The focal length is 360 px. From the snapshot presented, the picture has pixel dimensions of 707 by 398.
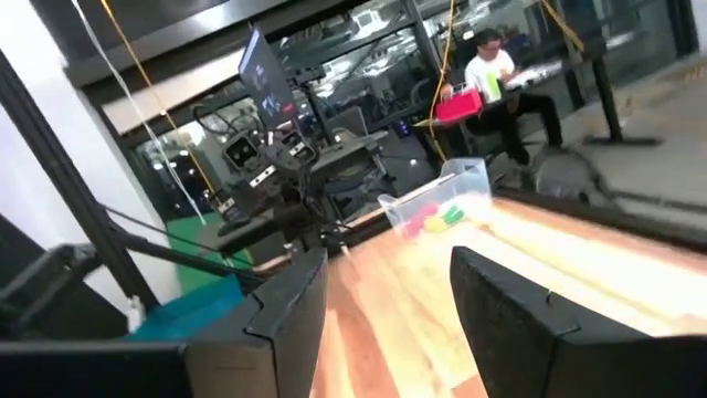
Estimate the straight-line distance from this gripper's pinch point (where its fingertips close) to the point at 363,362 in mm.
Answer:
340

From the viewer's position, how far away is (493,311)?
7.9 centimetres

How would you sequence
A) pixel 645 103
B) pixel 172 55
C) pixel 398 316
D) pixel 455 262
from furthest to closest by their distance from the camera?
pixel 172 55
pixel 645 103
pixel 398 316
pixel 455 262

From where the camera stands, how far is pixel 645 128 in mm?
2913

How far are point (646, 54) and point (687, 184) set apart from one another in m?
2.474

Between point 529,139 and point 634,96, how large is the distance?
1.136 metres

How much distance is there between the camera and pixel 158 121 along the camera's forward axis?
12.540 feet

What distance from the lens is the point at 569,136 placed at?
3488 mm

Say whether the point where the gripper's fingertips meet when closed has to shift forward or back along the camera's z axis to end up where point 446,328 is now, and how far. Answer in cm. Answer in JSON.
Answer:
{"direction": "forward", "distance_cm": 28.9}

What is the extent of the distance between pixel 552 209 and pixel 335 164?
91.7 cm

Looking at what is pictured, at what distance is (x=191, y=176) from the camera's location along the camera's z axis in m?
3.857

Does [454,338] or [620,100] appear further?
[620,100]

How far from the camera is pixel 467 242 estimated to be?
0.571 m

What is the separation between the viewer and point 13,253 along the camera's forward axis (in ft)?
6.371

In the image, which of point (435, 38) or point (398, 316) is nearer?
point (398, 316)

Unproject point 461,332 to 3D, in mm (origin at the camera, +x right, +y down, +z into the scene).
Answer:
(110, 144, 385)

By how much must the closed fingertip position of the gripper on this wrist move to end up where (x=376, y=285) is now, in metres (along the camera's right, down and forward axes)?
(0.015, 0.118, 0.457)

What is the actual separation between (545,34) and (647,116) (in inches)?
46.57

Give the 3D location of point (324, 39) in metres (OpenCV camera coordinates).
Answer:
(-0.398, -1.790, 3.982)

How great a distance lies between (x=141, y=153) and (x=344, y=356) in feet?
13.230

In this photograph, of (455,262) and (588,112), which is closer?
(455,262)

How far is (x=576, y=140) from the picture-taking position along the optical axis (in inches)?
131.19

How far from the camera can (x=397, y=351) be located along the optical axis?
0.400 meters

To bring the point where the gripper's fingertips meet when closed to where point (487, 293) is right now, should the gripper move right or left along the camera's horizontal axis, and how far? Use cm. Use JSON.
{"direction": "right", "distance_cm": 1.9}

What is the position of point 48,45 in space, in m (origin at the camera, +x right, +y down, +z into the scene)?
(-2.889, -1.420, 3.274)

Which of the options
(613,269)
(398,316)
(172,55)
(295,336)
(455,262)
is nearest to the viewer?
(295,336)

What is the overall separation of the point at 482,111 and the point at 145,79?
3421mm
